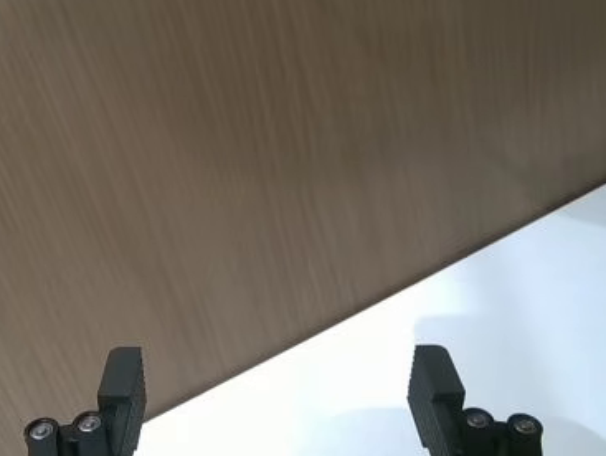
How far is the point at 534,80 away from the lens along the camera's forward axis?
0.488 metres

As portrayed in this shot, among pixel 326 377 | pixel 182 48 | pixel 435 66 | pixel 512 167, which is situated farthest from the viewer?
pixel 512 167

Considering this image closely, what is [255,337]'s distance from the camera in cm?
43.5

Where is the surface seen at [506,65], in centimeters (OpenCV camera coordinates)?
(14.3, -11.5, 47.1)

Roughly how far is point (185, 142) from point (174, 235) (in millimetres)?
56

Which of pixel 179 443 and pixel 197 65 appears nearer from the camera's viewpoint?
pixel 197 65

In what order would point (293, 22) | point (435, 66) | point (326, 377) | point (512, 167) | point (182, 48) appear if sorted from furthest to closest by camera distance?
point (512, 167), point (435, 66), point (326, 377), point (293, 22), point (182, 48)

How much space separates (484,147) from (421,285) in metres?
0.110

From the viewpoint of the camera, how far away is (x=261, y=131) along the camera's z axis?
0.393 metres

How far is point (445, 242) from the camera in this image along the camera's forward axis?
495mm

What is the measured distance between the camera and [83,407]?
0.386m

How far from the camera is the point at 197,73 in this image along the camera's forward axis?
363 millimetres

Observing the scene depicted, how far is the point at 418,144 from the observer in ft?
1.490

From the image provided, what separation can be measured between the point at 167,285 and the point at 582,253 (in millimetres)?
291

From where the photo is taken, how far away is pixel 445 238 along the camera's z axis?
0.494 m

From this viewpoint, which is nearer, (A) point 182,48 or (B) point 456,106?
(A) point 182,48

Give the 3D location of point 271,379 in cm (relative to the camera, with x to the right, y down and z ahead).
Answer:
(-2.1, 9.8, 42.3)

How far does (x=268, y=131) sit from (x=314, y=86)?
4.0 centimetres

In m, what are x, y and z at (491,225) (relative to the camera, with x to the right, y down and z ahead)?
(0.145, -0.002, 0.514)

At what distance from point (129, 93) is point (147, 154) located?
0.036m

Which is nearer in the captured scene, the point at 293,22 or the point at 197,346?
the point at 293,22

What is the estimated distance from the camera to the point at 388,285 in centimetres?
48.2

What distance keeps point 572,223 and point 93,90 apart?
1.205ft
